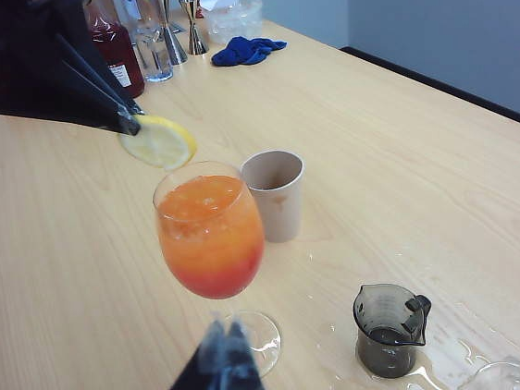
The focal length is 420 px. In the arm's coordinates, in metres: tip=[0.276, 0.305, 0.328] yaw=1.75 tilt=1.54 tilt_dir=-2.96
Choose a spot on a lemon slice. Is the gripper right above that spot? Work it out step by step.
Lemon slice: pixel (164, 144)
Where the gripper would land: below the image
Error right in the image ≈ -0.068 m
Error up in the image ≈ 0.179 m
Image right, in the arm's axes = (cos(yaw), sin(yaw)) = (cos(1.75), sin(1.75)) = (-0.178, 0.984)
Image up, in the arm's axes = (-sin(yaw), cos(yaw)) = (-0.984, -0.178)
Move = error right × image right + error up × image up = -0.068 × (-0.178, 0.984) + 0.179 × (-0.984, -0.178) = (-0.164, -0.099) m
Goal = tip + move = (0.276, 0.305) + (-0.164, -0.099) = (0.112, 0.206) m
Length of the move = √((-0.164)² + (-0.099)²) = 0.192 m
Lined up (within 0.02 m)? 0.192 ≥ 0.02, so no
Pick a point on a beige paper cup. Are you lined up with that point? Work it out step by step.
Beige paper cup: pixel (273, 172)
Where the gripper would land: below the image
Error right in the image ≈ -0.010 m
Error up in the image ≈ 0.370 m
Image right, in the arm's axes = (cos(yaw), sin(yaw)) = (cos(1.75), sin(1.75)) = (-0.178, 0.984)
Image up, in the arm's axes = (-sin(yaw), cos(yaw)) = (-0.984, -0.178)
Move = error right × image right + error up × image up = -0.010 × (-0.178, 0.984) + 0.370 × (-0.984, -0.178) = (-0.362, -0.076) m
Goal = tip + move = (0.276, 0.305) + (-0.362, -0.076) = (-0.086, 0.229) m
Length of the move = √((-0.362)² + (-0.076)²) = 0.370 m
Lined up (within 0.02 m)? 0.370 ≥ 0.02, so no
